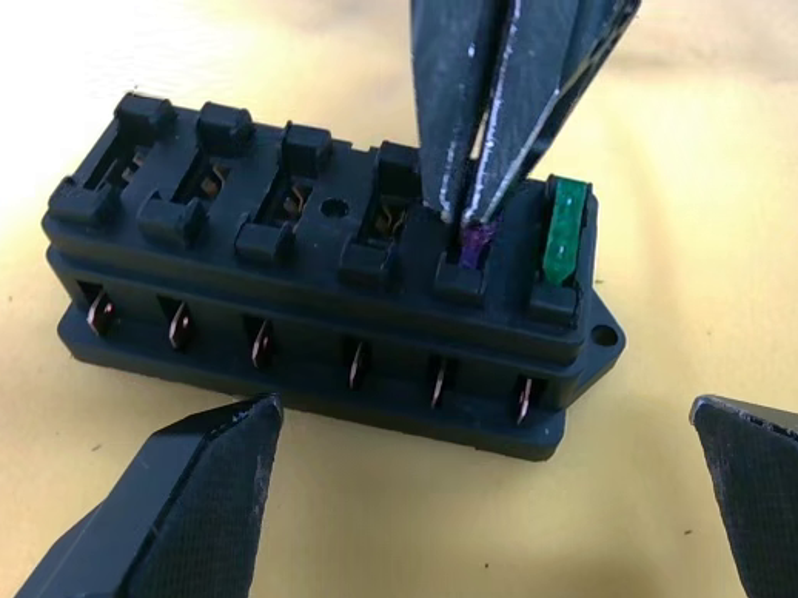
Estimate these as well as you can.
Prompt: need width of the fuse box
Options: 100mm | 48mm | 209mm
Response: 48mm

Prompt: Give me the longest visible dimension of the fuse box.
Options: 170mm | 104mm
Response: 104mm

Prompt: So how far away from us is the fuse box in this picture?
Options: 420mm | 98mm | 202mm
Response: 98mm

